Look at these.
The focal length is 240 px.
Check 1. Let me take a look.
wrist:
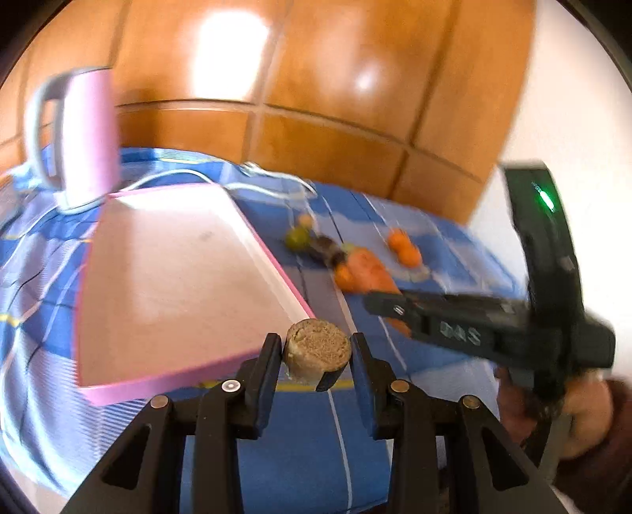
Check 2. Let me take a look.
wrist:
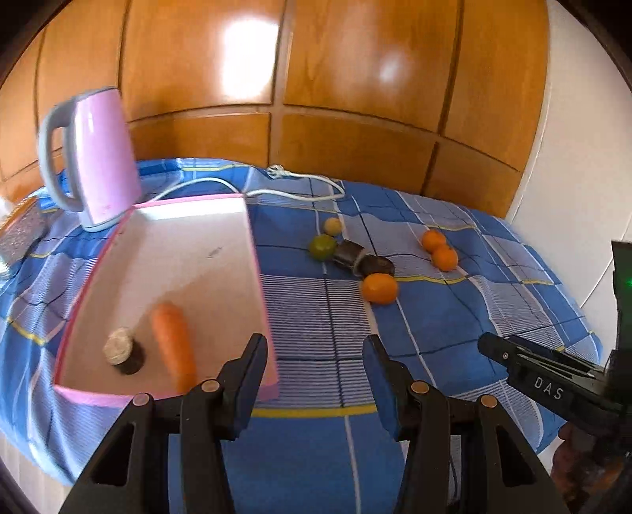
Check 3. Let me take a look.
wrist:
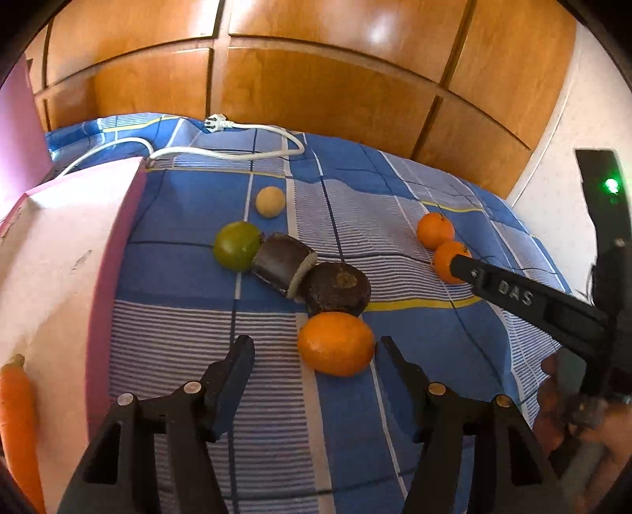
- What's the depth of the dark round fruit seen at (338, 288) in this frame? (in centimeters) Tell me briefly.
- Looks like 14.2cm.
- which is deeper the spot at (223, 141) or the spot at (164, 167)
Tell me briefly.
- The spot at (223, 141), by depth.
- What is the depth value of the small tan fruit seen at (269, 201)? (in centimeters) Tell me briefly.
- Close to 19.2cm.
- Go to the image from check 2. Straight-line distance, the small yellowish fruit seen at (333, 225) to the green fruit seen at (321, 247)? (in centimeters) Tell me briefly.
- Around 6.9cm.
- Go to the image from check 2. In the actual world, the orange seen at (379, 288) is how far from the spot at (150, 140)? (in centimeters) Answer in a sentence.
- They're about 57.4cm apart.
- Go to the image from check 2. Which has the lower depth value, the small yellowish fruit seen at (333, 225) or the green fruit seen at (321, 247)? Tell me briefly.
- The green fruit, I think.
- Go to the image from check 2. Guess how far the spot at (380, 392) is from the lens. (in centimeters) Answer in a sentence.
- It's 8.4cm away.
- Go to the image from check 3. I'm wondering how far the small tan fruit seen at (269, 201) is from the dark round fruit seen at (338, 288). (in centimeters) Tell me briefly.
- Best guess: 9.9cm.
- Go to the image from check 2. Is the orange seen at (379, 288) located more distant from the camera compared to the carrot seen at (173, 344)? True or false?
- true
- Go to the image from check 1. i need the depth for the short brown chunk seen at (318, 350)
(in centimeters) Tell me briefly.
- Maybe 10.9cm.
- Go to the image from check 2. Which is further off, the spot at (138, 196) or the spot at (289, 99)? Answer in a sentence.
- The spot at (289, 99) is further away.
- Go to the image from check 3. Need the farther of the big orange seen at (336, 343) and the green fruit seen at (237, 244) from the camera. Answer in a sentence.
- I'd go with the green fruit.
